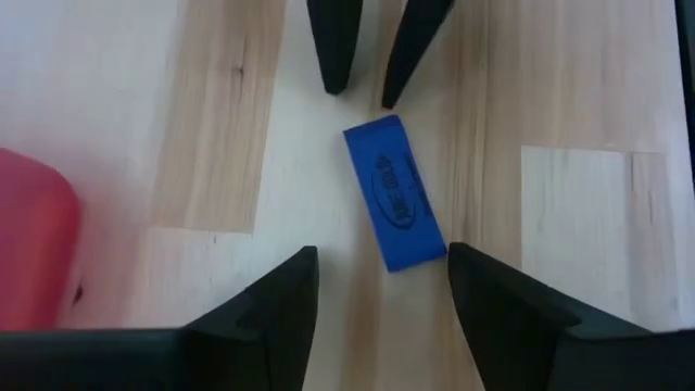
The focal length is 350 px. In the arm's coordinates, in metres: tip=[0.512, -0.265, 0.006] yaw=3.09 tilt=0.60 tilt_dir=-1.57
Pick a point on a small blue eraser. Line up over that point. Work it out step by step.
Small blue eraser: at (395, 194)
Spot straight below the gripper: (383, 260)
Gap right in the image: about 0.004 m
Gap up in the image: about 0.019 m
Image right, in the arm's axes = (cos(yaw), sin(yaw)) = (cos(3.09), sin(3.09)) = (-0.999, 0.052)
Image up, in the arm's axes = (-sin(yaw), cos(yaw)) = (-0.052, -0.999)
Move = gap right * image right + gap up * image up = 0.004 * (-0.999, 0.052) + 0.019 * (-0.052, -0.999) = (-0.005, -0.019) m
Goal = tip + move = (0.512, -0.265) + (-0.005, -0.019) = (0.507, -0.284) m
Length of the move = sqrt((-0.005)^2 + (-0.019)^2) = 0.01965 m
Lined up before moving (within 0.02 m)? 0.01965 < 0.02, so yes
